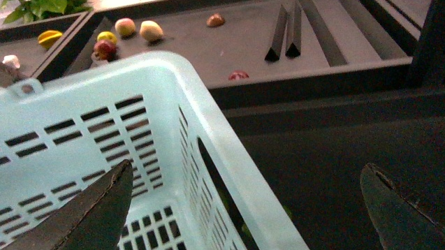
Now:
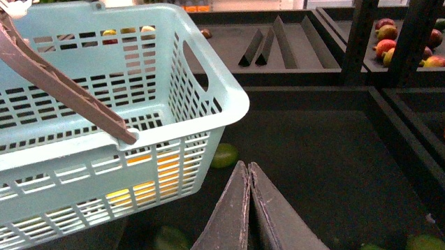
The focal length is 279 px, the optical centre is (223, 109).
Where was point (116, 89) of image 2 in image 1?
hidden
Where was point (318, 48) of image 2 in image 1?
[364, 24]
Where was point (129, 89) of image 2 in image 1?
hidden
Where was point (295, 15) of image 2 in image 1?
out of view
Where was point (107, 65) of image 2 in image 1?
[75, 168]
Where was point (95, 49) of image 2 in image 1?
[45, 154]
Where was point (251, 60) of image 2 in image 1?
[279, 52]
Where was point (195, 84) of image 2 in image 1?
[235, 234]
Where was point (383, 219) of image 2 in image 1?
out of view
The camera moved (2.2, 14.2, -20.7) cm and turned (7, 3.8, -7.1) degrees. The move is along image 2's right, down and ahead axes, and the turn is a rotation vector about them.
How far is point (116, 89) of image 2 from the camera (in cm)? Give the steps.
In image 1: hidden, so can't triangulate
Estimated depth ≈ 49.4 cm
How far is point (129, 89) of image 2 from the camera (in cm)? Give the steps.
In image 1: hidden, so can't triangulate
Estimated depth ≈ 49.4 cm
